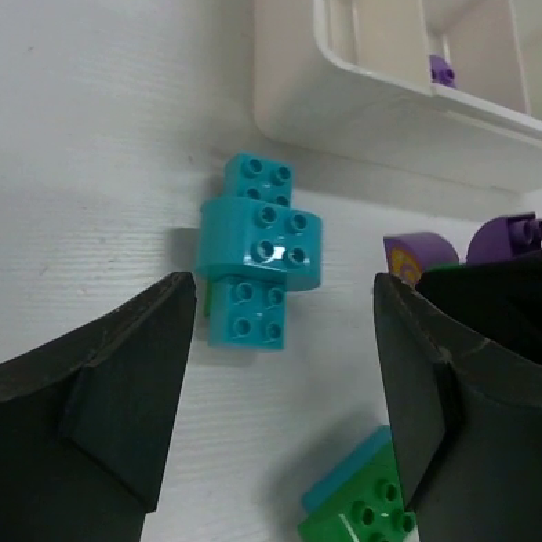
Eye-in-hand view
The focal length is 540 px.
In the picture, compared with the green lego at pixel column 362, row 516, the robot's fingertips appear higher.
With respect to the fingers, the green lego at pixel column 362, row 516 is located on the right.
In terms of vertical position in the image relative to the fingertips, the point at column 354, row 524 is further down.
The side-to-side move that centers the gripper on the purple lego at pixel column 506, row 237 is 7.9 cm to the right.
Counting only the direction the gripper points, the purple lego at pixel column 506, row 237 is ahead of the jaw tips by 4.0 cm.
